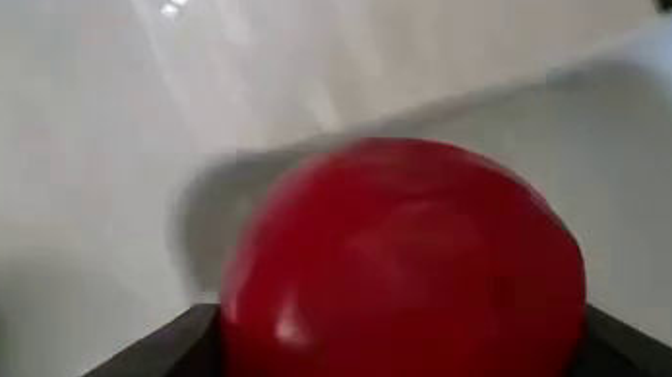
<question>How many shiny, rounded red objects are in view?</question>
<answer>Just one</answer>
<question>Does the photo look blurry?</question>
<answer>Yes, it does</answer>
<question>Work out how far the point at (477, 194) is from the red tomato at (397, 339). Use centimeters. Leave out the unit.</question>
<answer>2.5</answer>
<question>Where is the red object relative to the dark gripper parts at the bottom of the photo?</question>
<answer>The red object is between the dark gripper parts.</answer>
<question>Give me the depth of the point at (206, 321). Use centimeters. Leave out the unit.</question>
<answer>9.6</answer>
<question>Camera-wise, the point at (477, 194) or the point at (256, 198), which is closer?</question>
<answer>point at (477, 194)</answer>
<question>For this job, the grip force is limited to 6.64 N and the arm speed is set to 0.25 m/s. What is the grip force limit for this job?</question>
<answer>6.64 N</answer>
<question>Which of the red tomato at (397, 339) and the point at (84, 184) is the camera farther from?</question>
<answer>point at (84, 184)</answer>
